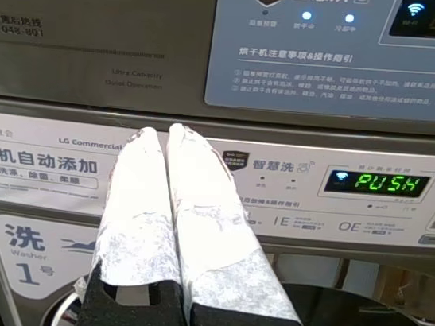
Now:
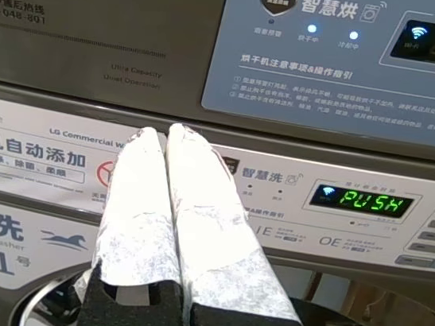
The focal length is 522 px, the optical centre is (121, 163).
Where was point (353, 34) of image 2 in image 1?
[349, 17]
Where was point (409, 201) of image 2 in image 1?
[425, 179]
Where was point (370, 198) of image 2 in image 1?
[385, 179]
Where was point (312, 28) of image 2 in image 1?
[306, 15]
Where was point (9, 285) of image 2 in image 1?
[36, 295]
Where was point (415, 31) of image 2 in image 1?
[412, 8]
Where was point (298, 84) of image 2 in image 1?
[299, 72]
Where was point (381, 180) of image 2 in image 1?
[394, 160]
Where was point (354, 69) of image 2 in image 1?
[354, 52]
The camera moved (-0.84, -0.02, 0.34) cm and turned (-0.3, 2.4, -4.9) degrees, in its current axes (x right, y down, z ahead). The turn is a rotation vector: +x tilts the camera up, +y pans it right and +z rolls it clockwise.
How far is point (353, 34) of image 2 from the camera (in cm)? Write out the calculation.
Match in image 1: (349, 17)
Lens distortion: small
Corrected for the turn = (349, 17) rotated by (0.3, -2.4, 4.9) degrees = (335, 35)
Shift in x = 335 - 353 = -18 px
Pixels from centre = 335 - 121 = 214 px
Depth = (focal length · move right - pixels from centre · move ahead) / shift = (522 · (-0.84) - 214 · 0.34) / (-18) = (-438.48 - 72.76) / (-18) = -511.24 / (-18) = 28.4 cm
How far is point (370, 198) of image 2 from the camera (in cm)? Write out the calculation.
Match in image 1: (385, 179)
Lens distortion: small
Corrected for the turn = (385, 179) rotated by (0.3, -2.4, 4.9) degrees = (356, 197)
Shift in x = 356 - 370 = -14 px
Pixels from centre = 356 - 121 = 235 px
Depth = (focal length · move right - pixels from centre · move ahead) / shift = (522 · (-0.84) - 235 · 0.34) / (-14) = (-438.48 - 79.9) / (-14) = -518.38 / (-14) = 37.0 cm
